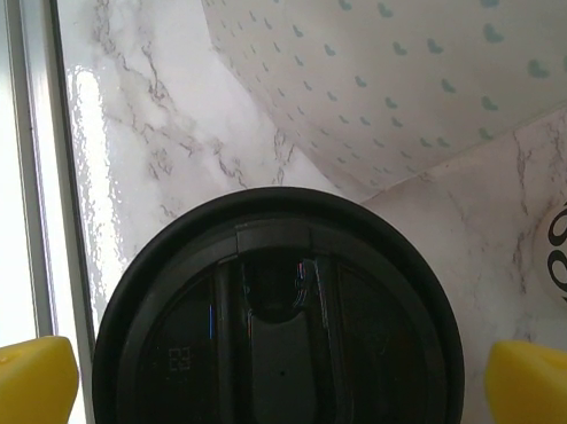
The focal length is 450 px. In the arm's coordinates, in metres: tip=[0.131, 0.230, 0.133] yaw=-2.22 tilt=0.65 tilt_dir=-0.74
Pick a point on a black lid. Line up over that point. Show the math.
Black lid: pixel (277, 326)
Spot straight below the gripper: (279, 355)
Gap right in the image ≈ -0.001 m
Gap up in the image ≈ 0.006 m
Image right, in the arm's axes = (cos(yaw), sin(yaw)) = (cos(-2.22), sin(-2.22)) = (-0.605, -0.797)
Image up, in the arm's axes = (-sin(yaw), cos(yaw)) = (0.797, -0.605)
Move = gap right × image right + gap up × image up = -0.001 × (-0.605, -0.797) + 0.006 × (0.797, -0.605) = (0.005, -0.003) m
Target = tip + move = (0.131, 0.230) + (0.005, -0.003) = (0.136, 0.227) m
Length of the move = √(0.005² + (-0.003)²) = 0.006 m
Lined up before the move (within 0.02 m)? 0.006 < 0.02, so yes
